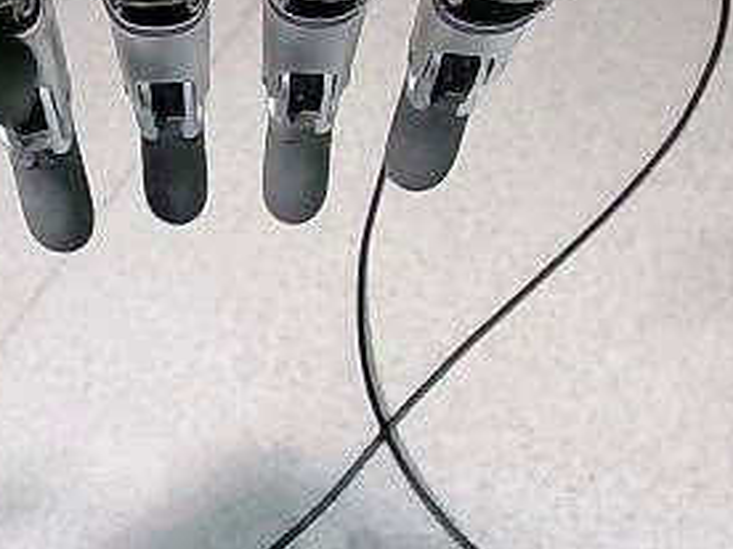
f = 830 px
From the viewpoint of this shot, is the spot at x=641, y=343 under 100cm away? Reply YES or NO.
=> YES.
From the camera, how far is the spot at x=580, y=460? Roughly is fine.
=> 47cm.
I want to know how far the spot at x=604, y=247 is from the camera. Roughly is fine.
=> 54cm.
